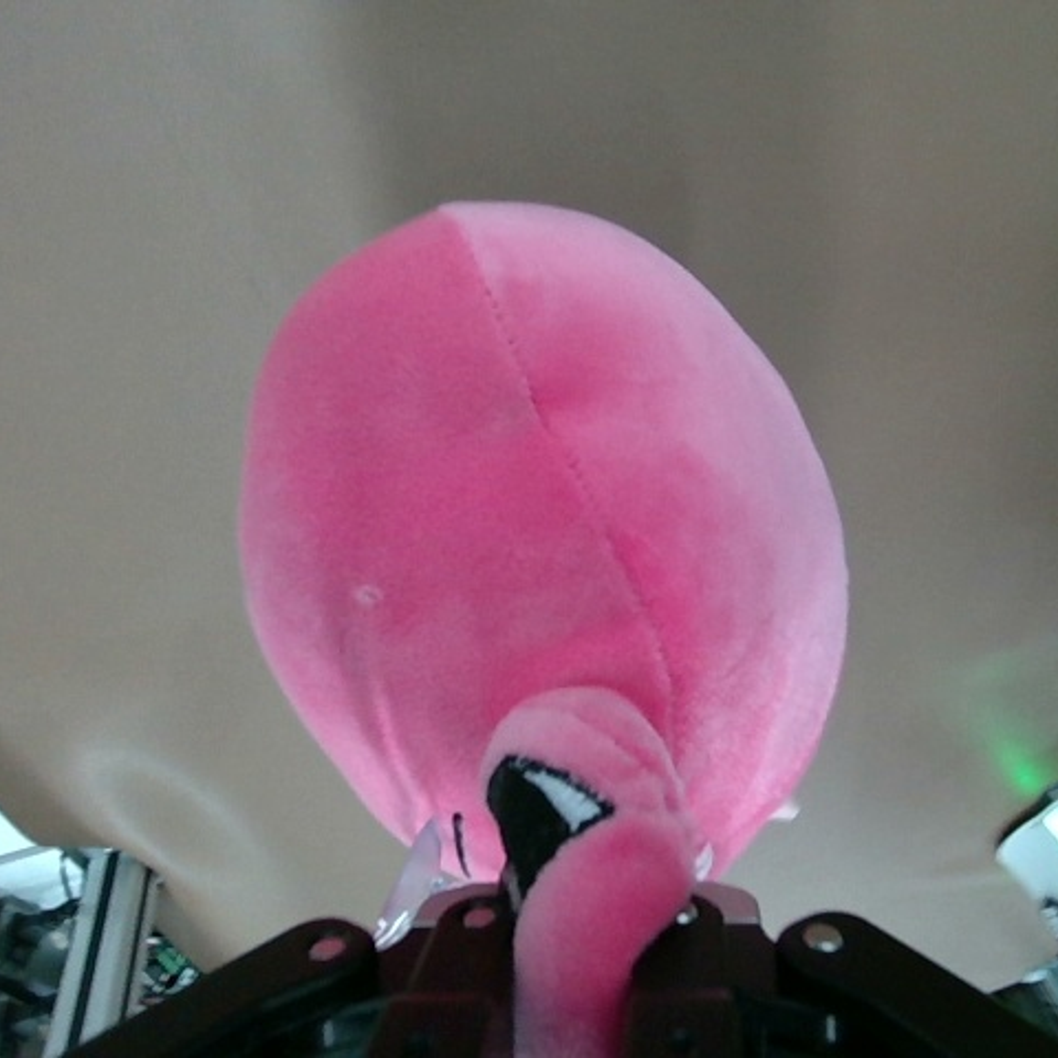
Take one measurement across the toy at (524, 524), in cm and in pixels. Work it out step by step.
Physical span ≈ 14.4 cm
Edges: (351, 256), (738, 853)
Span in pixels = √((738 - 351)² + (853 - 256)²) = 711 px
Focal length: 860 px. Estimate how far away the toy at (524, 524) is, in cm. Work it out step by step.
Distance = focal length × physical span / span in pixels = 860 × 14.4 / 711 = 17.4 cm
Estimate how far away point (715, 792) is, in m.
0.152
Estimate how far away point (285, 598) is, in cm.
16.9
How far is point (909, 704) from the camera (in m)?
0.884
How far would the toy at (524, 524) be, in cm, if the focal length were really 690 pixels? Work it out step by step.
Distance = focal length × physical span / span in pixels = 690 × 14.4 / 711 = 14.0 cm
